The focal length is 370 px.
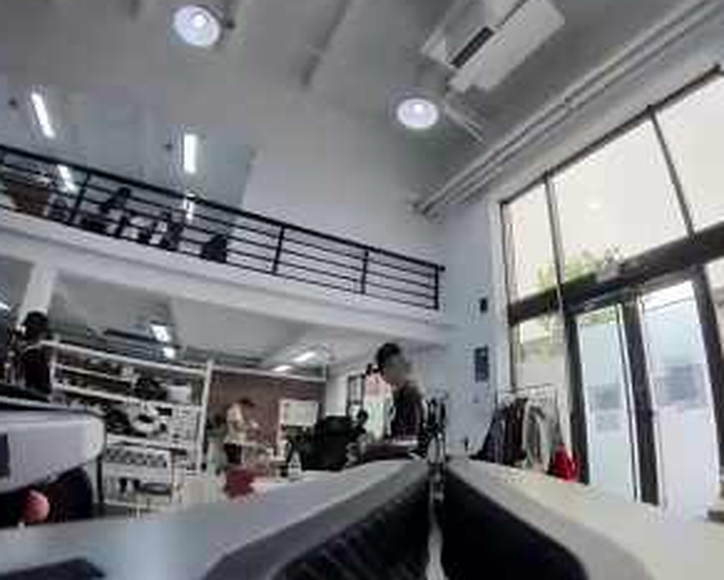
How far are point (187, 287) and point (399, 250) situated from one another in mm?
3174

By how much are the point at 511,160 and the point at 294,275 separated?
3516 millimetres

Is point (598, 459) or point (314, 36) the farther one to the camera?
point (314, 36)

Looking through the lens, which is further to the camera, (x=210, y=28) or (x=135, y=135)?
(x=135, y=135)

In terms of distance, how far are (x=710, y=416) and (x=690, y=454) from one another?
16.14 inches

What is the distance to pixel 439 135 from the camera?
6.194 m

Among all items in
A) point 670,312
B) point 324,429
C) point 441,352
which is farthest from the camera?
point 441,352

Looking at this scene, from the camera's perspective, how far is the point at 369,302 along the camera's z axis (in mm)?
5284

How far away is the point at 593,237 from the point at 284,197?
4421 millimetres

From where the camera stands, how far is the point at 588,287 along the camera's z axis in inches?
148.96

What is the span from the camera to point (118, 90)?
5.091 meters

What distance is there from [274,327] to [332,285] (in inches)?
43.19

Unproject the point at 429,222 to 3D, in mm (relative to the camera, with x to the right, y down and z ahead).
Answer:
(1155, -1185, 6421)

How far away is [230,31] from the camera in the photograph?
197.65 inches

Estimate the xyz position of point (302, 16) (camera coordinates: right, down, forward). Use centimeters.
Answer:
(-100.0, -383.4, 468.4)

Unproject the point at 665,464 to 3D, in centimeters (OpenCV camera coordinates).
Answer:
(280.6, 173.1, 264.0)

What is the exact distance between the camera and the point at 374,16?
4.462 metres

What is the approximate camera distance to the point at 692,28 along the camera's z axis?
7.898 ft

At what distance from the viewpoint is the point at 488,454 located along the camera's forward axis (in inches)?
166.05

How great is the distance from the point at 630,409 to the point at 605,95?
3657 mm

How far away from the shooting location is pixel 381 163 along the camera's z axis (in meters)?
6.357

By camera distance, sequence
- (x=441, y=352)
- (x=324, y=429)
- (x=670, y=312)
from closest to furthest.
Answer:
(x=670, y=312), (x=324, y=429), (x=441, y=352)

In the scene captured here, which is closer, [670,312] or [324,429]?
[670,312]
